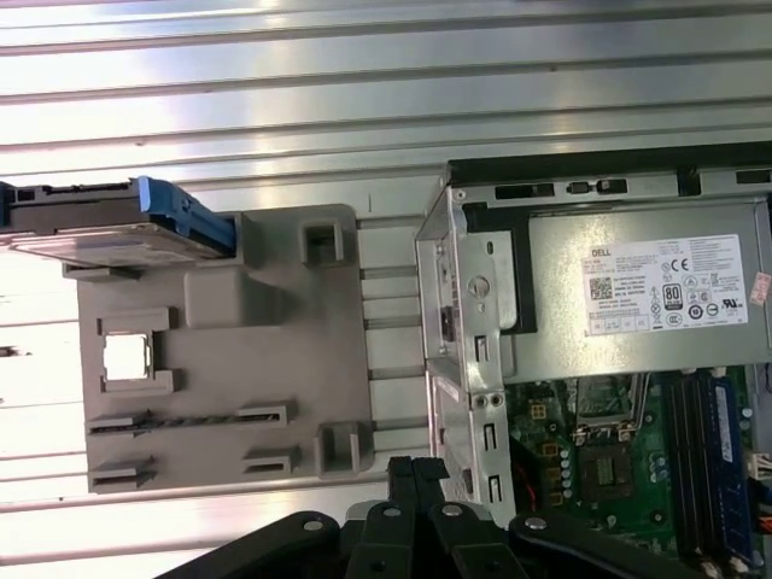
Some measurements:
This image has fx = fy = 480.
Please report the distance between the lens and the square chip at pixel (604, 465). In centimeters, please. 35.9 cm
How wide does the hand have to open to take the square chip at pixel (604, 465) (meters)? 0.041 m
